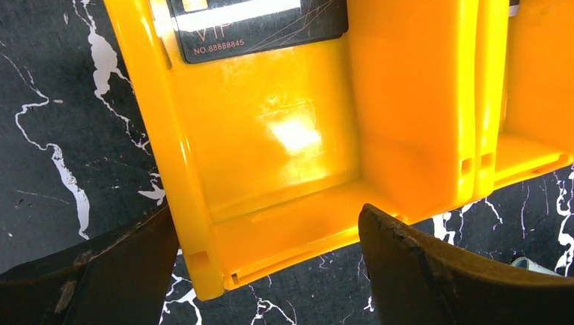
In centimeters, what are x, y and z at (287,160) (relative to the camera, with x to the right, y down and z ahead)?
(0.0, -0.1, 18.4)

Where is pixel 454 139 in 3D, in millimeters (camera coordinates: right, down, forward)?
(66, -9, 131)

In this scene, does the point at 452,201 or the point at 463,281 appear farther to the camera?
the point at 452,201

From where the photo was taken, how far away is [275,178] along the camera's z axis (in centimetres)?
18.5

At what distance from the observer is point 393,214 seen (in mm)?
172

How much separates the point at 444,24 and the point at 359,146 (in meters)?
0.089

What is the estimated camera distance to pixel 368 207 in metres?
0.138

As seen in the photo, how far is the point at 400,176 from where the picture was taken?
16.7 cm

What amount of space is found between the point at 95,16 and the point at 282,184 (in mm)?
123

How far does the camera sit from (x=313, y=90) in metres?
0.180

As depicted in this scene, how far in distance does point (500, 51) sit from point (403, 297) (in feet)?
0.313

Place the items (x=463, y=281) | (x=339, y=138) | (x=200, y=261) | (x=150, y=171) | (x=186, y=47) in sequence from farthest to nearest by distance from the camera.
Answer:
1. (x=339, y=138)
2. (x=150, y=171)
3. (x=186, y=47)
4. (x=200, y=261)
5. (x=463, y=281)

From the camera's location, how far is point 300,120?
0.595 ft

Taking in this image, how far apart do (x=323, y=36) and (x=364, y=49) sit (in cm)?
2.2

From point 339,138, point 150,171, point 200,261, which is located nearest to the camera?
point 200,261

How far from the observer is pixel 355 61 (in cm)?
17.8

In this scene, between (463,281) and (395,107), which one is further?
(395,107)

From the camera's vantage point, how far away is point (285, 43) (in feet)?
0.535

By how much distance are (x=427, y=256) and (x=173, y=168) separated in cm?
8.4

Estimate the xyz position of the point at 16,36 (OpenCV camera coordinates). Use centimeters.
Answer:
(-11.7, -5.4, 13.4)

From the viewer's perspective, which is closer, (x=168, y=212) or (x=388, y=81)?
(x=168, y=212)

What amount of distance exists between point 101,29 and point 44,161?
0.069 metres

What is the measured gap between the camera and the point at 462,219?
0.262 metres
